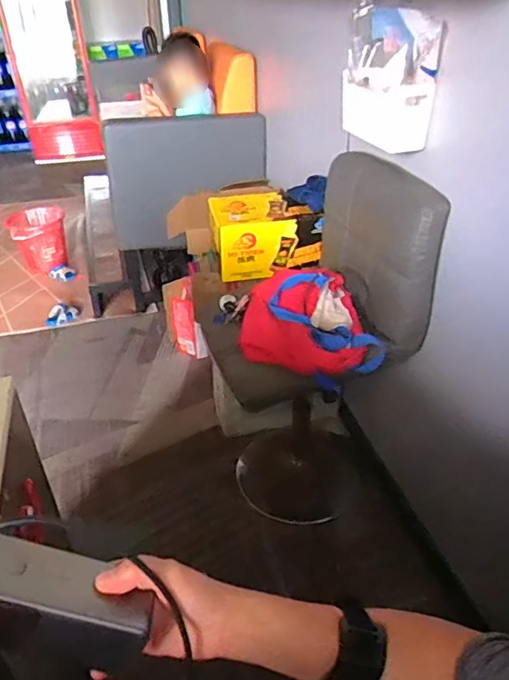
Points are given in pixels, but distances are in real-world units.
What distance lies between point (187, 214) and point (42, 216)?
0.927 m

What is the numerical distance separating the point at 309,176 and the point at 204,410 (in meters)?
0.833

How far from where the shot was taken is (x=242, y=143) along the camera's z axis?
1779mm

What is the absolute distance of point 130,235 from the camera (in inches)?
78.07

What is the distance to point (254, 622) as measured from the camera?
400mm

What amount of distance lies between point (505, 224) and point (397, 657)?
53.1cm

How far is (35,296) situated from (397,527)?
5.396 ft

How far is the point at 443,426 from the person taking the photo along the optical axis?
3.591 ft

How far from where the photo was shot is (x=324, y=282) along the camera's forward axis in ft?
3.904

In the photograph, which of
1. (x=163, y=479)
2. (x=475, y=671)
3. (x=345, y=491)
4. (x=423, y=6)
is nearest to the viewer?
(x=475, y=671)

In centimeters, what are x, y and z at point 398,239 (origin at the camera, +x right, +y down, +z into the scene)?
(27.9, -19.4, 104.7)

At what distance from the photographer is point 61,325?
203.4 cm

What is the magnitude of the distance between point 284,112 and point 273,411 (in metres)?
0.894

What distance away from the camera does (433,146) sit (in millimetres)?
964

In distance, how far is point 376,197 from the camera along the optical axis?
1100mm

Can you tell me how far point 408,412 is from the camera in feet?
3.815

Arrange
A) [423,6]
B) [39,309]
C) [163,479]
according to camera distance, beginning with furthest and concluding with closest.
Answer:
[39,309], [163,479], [423,6]

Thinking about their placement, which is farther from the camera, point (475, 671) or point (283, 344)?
point (283, 344)

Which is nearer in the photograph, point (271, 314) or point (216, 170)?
point (271, 314)

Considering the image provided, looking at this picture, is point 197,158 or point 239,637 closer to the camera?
point 239,637

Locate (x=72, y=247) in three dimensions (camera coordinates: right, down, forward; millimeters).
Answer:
(-893, -452, 2646)

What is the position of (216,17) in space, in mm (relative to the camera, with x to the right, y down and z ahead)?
(-131, -1103, 1857)

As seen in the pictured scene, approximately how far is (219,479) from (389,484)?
588mm
